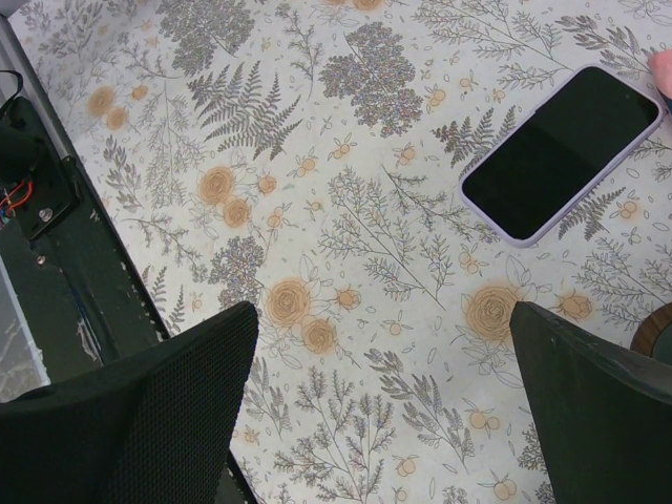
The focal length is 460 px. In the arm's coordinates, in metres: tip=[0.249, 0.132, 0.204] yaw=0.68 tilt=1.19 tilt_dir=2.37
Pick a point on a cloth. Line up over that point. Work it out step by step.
Cloth: at (279, 126)
Spot straight below the gripper: (464, 358)
Error right in the picture ≈ -0.166 m
Error up in the picture ≈ 0.223 m
Picture right, in the arm's axes = (cos(yaw), sin(yaw)) = (cos(0.68), sin(0.68)) = (0.778, 0.629)
Picture up, in the arm's axes = (-sin(yaw), cos(yaw)) = (-0.629, 0.778)
Move = error right · picture right + error up · picture up = -0.166 · (0.778, 0.629) + 0.223 · (-0.629, 0.778) = (-0.269, 0.069) m
Target = tip + move = (0.249, 0.132) + (-0.269, 0.069) = (-0.020, 0.201) m
Distance to move = √((-0.269)² + 0.069²) = 0.278 m
Lined up to begin with (within 0.02 m)? 0.278 ≥ 0.02, so no
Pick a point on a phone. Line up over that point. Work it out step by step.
Phone: at (594, 118)
Spot straight below the gripper: (464, 358)
Error right in the picture ≈ 0.109 m
Error up in the picture ≈ 0.174 m
Picture right, in the arm's axes = (cos(yaw), sin(yaw)) = (cos(0.68), sin(0.68)) = (0.778, 0.629)
Picture up, in the arm's axes = (-sin(yaw), cos(yaw)) = (-0.629, 0.778)
Move = error right · picture right + error up · picture up = 0.109 · (0.778, 0.629) + 0.174 · (-0.629, 0.778) = (-0.025, 0.204) m
Target = tip + move = (0.249, 0.132) + (-0.025, 0.204) = (0.224, 0.336) m
Distance to move = √((-0.025)² + 0.204²) = 0.206 m
Lined up to begin with (within 0.02 m)? 0.206 ≥ 0.02, so no
